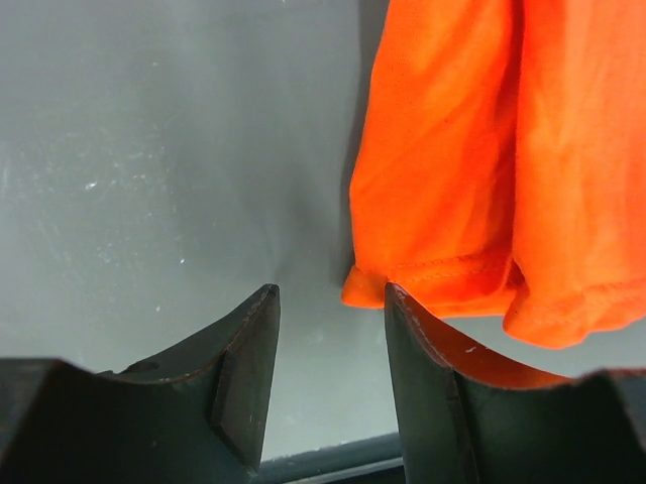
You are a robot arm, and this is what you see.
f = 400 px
> Would you say pixel (440, 269) or pixel (91, 444) is farther from the camera?
Pixel (440, 269).
> Would you say pixel (314, 194) or pixel (234, 449) is farther from the camera?
Pixel (314, 194).
> Would you say pixel (420, 382) or pixel (468, 312) is farther from the camera?
Pixel (468, 312).
> Straight-line distance, pixel (420, 382) to pixel (91, 444), in inches?
2.6 inches.
> please estimate depth for pixel (72, 190)
(in inches)
5.3 inches.
> how far apart pixel (440, 269) and pixel (72, 190)
(in inches)
5.3 inches.
> Tell me the distance between pixel (314, 194) and pixel (234, 449). (in inches)
3.4 inches.
